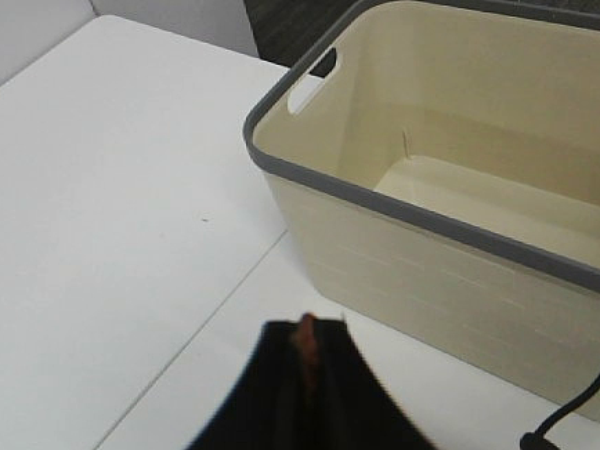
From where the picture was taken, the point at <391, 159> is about 77.1 cm away.
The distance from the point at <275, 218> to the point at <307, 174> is 26.4 cm.
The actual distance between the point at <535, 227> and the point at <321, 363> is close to 62.5 cm.
